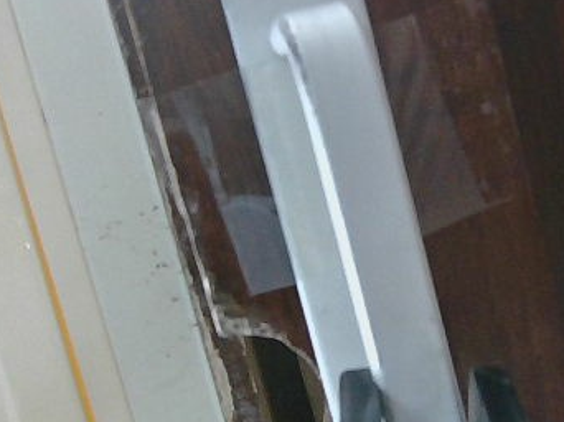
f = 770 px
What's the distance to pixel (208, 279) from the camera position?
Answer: 24.1 centimeters.
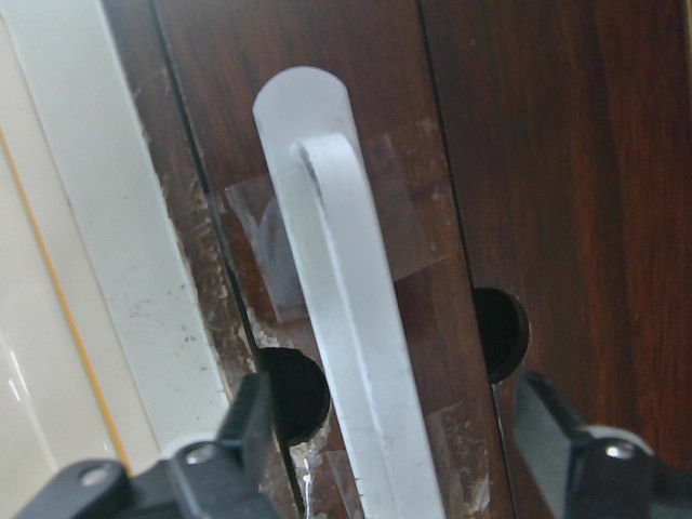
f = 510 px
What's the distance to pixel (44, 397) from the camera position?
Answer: 16.6 centimeters.
